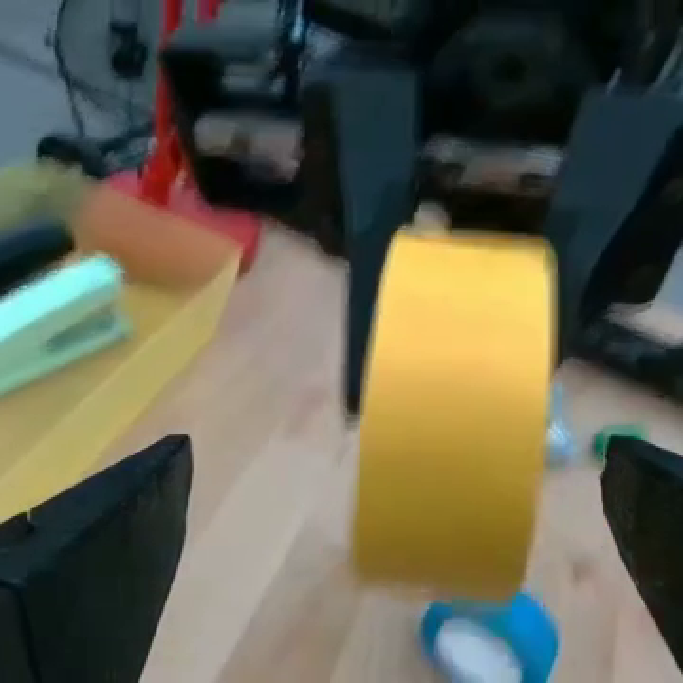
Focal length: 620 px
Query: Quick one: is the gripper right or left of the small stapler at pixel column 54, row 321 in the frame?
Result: right
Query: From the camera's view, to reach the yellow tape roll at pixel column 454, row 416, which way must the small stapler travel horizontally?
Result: right
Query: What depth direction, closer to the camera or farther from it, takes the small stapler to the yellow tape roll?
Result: closer
